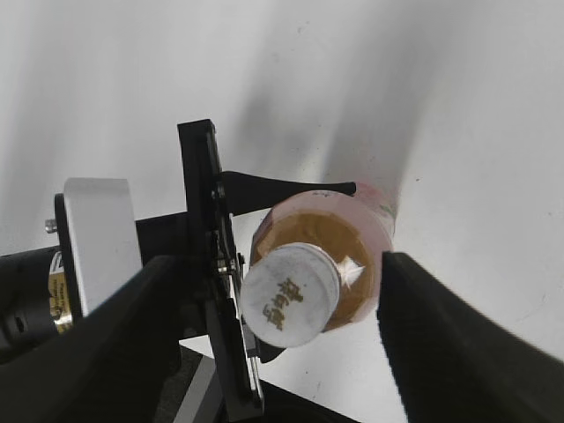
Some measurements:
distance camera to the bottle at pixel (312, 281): 13.6 centimetres.
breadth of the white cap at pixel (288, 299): 3.0 centimetres.
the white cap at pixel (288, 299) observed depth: 13.7 centimetres.
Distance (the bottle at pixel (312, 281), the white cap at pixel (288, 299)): 0.9 centimetres.
